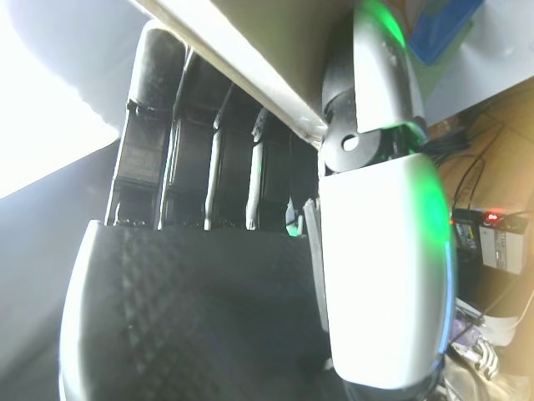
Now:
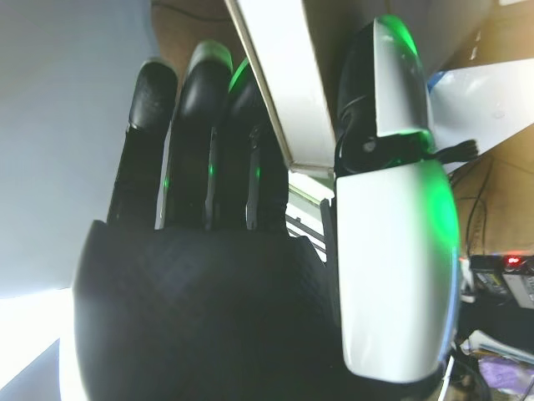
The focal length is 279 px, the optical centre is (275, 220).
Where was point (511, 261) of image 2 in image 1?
[490, 217]
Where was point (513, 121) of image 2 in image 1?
out of view
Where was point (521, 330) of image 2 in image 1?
[476, 286]
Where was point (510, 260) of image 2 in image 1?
[490, 216]
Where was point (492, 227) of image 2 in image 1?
[483, 186]
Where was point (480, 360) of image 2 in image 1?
hidden
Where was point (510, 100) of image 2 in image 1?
out of view
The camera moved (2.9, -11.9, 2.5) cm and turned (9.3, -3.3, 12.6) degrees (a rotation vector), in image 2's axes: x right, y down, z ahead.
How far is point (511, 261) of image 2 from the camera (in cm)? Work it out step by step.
Match in image 1: (490, 217)
Lens distortion: too large to triangulate
Depth by eye: about 63.8 cm
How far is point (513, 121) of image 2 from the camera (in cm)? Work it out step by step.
Match in image 1: out of view, so can't triangulate
Depth by eye: about 37.3 cm
